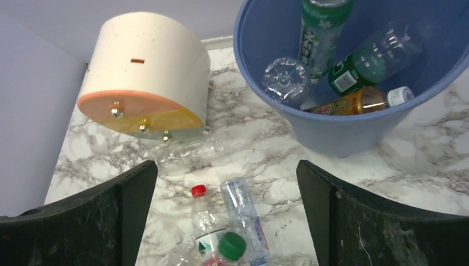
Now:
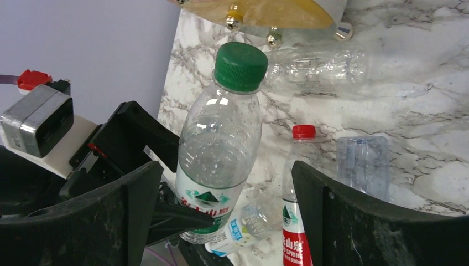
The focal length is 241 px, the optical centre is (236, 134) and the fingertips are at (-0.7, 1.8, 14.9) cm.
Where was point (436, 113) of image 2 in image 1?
[260, 161]
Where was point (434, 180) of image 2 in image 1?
[271, 193]
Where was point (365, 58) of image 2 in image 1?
[221, 141]
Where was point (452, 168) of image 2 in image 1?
[275, 184]
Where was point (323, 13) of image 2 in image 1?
[197, 118]
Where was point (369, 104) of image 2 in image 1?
[230, 165]
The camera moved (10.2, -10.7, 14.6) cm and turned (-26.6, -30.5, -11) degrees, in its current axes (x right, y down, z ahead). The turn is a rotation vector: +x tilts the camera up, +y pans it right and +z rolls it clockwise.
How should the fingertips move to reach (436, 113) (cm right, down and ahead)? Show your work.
Same point in image 1: (260, 161)
Lens distortion: small
With the camera's turn undone = (260, 161) rotated by (26.6, 30.5, 11) degrees = (426, 57)
Shift in y = 57 - 113 = -56 px
Pixels from centre = 57 - 134 = -77 px
Depth = (focal length * move down - pixels from centre * move ahead) / shift = (241 * (-10.7) - (-77) * 14.6) / (-56) = (-2578.7 - (-1124.2)) / (-56) = -1454.5 / (-56) = 26.0 cm
Right of the camera ≈ 21.9 cm
Down from the camera ≈ -2.3 cm
Offset = (right, down, depth) - fingertips = (21.9, -2.3, 26.0) - (-0.7, 1.8, 14.9) = (22.6, -4.1, 11.1) cm
Between the fingers? no
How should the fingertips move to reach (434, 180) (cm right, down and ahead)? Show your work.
Same point in image 1: (271, 193)
Lens distortion: small
With the camera's turn undone = (271, 193) rotated by (26.6, 30.5, 11) degrees = (425, 99)
Shift in y = 99 - 180 = -81 px
Pixels from centre = 99 - 134 = -35 px
Depth = (focal length * move down - pixels from centre * move ahead) / shift = (241 * (-10.7) - (-35) * 14.6) / (-81) = (-2578.7 - (-511)) / (-81) = -2067.7 / (-81) = 25.5 cm
Right of the camera ≈ 21.4 cm
Down from the camera ≈ 4.9 cm
Offset = (right, down, depth) - fingertips = (21.4, 4.9, 25.5) - (-0.7, 1.8, 14.9) = (22.1, 3.1, 10.6) cm
Between the fingers? no
